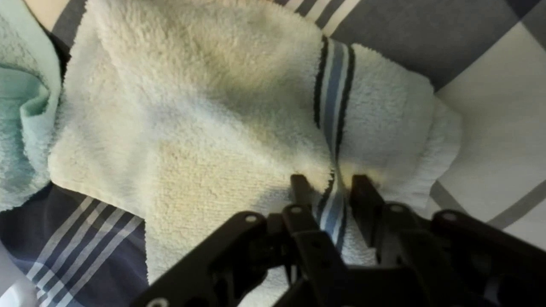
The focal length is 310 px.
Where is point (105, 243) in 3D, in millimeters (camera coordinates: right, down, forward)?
(-116, 61, 215)

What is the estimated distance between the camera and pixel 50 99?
16.7cm

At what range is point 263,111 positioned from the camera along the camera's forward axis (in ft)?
0.50

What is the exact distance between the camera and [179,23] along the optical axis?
142 millimetres

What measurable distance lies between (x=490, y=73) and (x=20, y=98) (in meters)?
0.23

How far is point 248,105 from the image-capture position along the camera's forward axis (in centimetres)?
15.1

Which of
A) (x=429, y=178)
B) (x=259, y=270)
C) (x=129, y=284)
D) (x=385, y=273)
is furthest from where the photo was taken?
(x=129, y=284)

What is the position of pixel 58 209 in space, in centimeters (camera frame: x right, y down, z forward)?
(-14.3, 3.6, 20.8)

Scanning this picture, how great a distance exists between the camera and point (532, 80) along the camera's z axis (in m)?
0.14

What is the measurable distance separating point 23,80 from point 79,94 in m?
0.03

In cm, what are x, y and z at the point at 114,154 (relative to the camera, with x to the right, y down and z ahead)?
(-9.0, 0.0, 17.7)

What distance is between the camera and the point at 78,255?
22.2cm

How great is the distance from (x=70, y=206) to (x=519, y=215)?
10.68 inches

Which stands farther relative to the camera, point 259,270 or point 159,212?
point 159,212

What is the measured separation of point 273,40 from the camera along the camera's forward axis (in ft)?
0.48

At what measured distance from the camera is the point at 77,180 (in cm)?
18.5

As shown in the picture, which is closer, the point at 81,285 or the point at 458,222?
the point at 458,222

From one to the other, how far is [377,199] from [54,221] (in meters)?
0.21

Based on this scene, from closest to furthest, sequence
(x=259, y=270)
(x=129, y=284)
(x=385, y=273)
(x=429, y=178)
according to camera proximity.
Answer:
1. (x=385, y=273)
2. (x=259, y=270)
3. (x=429, y=178)
4. (x=129, y=284)

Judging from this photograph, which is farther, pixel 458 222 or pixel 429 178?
pixel 429 178

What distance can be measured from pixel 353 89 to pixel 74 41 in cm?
14.2

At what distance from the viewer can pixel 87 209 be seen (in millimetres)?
206
